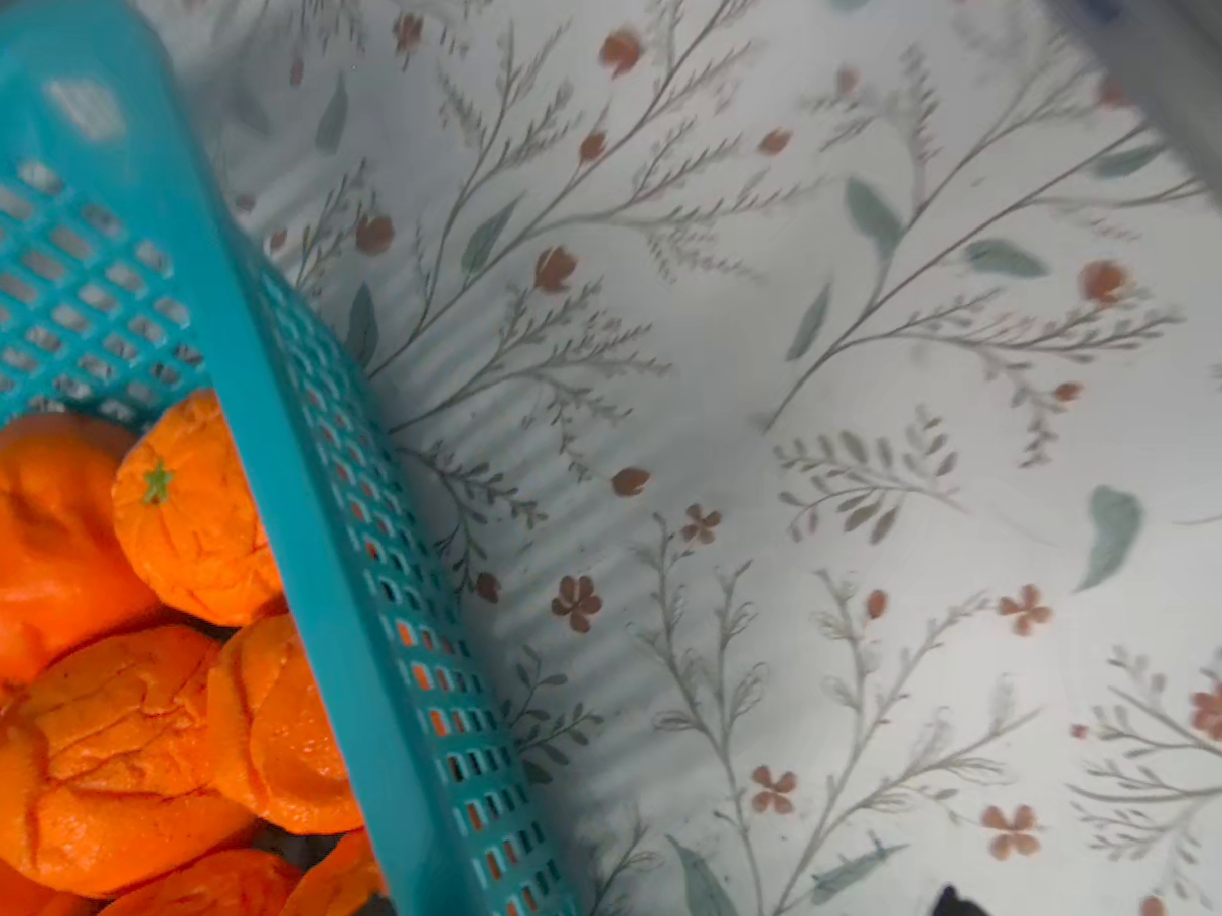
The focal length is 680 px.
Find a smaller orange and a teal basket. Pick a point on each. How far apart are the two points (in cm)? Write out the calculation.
Smaller orange: pixel (278, 759), depth ~ 16.0 cm
Teal basket: pixel (3, 260), depth ~ 19.0 cm
Difference across the image ~ 15.5 cm
Depth difference = 19.0 - 16.0 = 3.0 cm
Total distance = sqrt(difference across the image**2 + depth difference**2) = sqrt(15.5**2 + 3.0**2) = 15.8 cm
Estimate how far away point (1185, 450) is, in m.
0.18
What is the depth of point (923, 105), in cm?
20.4
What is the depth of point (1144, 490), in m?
0.18
